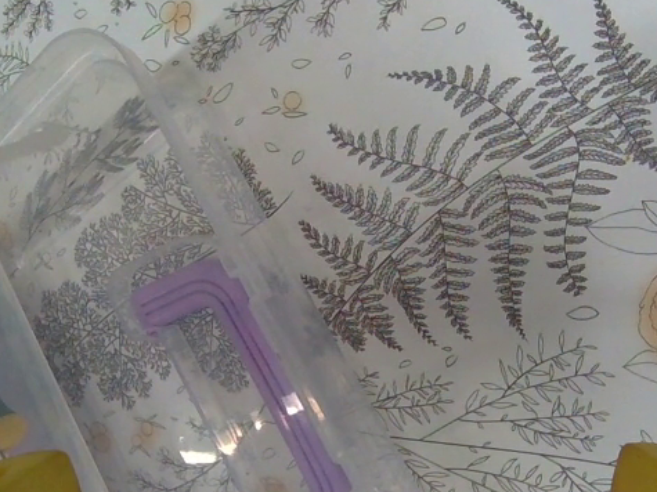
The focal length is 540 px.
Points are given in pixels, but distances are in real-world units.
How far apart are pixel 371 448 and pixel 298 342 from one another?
4.9cm

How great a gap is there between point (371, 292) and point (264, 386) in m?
0.06

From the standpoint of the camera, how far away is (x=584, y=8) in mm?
170

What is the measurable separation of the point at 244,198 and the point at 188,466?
0.12 metres

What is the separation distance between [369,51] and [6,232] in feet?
0.68

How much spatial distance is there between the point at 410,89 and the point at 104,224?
0.15 m

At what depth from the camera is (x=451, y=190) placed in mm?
188

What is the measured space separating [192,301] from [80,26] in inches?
5.43

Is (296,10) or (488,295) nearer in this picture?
(488,295)

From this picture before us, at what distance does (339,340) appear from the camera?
20.6 cm

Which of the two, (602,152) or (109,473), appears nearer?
(602,152)

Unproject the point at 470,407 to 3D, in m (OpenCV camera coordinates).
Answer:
(0.050, 0.057, 0.187)

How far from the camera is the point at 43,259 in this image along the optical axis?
0.873 feet

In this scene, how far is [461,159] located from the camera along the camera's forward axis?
0.19 metres

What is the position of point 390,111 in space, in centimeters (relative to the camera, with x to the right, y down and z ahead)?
(2.2, -4.8, 19.6)

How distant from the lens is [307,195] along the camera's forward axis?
20.9 cm

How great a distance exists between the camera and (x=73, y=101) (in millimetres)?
255

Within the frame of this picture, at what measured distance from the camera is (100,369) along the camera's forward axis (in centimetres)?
25.4

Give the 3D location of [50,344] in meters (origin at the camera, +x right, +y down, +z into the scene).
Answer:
(-0.137, 0.049, 0.266)

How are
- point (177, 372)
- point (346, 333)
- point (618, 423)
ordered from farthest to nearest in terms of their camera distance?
point (177, 372) → point (346, 333) → point (618, 423)

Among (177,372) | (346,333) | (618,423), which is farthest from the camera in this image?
(177,372)

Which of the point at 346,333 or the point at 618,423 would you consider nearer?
the point at 618,423

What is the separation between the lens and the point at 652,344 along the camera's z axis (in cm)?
16.4
